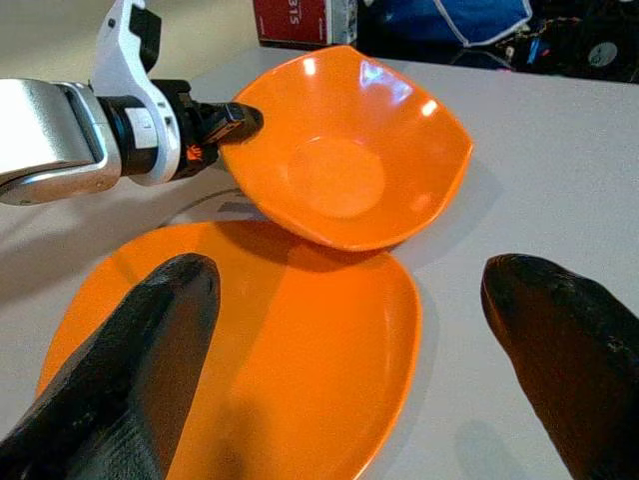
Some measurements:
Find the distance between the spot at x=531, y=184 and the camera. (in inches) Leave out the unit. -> 13.9
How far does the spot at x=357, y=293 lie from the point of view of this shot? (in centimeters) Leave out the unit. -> 26.2
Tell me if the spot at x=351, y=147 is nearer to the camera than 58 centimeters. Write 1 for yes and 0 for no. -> 1
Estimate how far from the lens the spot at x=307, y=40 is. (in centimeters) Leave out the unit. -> 71.7
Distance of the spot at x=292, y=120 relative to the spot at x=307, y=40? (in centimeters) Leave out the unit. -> 45.1
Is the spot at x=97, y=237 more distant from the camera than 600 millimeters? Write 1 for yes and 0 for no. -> 0
